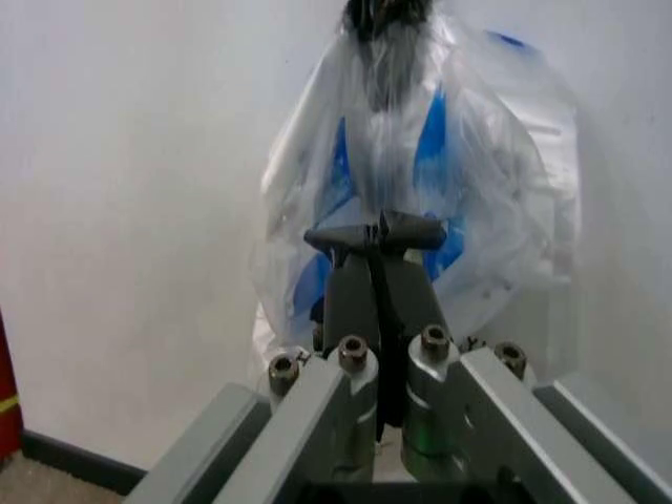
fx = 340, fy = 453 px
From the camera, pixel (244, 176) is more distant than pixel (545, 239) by 166 millimeters.
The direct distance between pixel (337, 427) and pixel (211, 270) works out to 456 millimeters.
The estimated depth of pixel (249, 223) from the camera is 462 millimeters.
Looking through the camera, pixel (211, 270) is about 496 millimeters away.
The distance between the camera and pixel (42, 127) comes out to 558 millimeters.
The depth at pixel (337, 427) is 77 millimeters.
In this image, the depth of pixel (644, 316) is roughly 337 millimeters.
